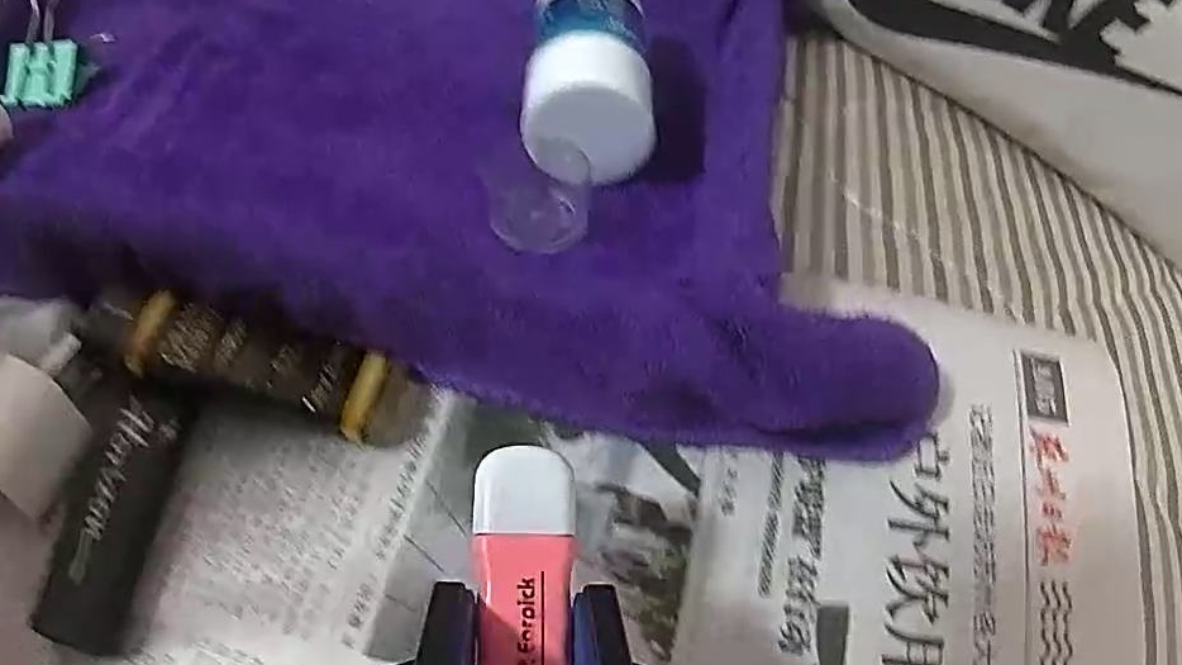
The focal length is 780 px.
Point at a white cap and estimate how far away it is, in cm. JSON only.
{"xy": [524, 494], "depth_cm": 12.8}
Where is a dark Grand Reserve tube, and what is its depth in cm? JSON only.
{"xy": [124, 483], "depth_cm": 15.8}
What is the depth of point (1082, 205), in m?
0.228
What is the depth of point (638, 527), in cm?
16.3
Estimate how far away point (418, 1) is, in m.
0.278
